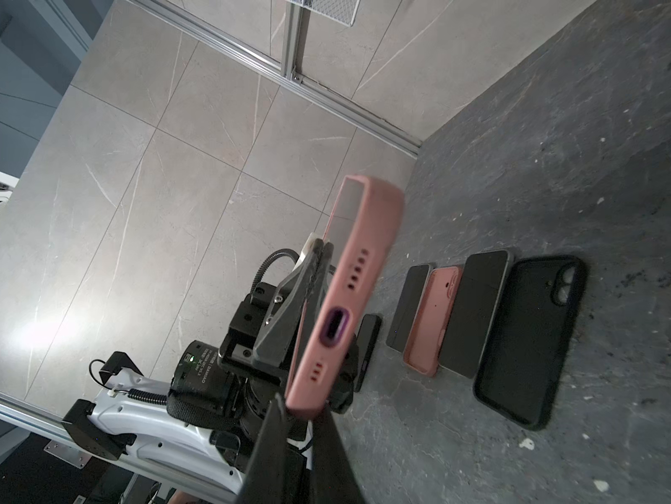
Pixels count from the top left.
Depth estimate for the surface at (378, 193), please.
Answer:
70 millimeters
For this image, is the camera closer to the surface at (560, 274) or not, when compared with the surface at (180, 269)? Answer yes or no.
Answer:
Yes
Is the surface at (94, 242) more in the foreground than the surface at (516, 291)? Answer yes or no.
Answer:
No
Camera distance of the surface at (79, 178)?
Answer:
657 millimeters
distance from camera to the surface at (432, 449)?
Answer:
348 millimeters
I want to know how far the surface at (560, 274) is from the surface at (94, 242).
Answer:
913 millimeters
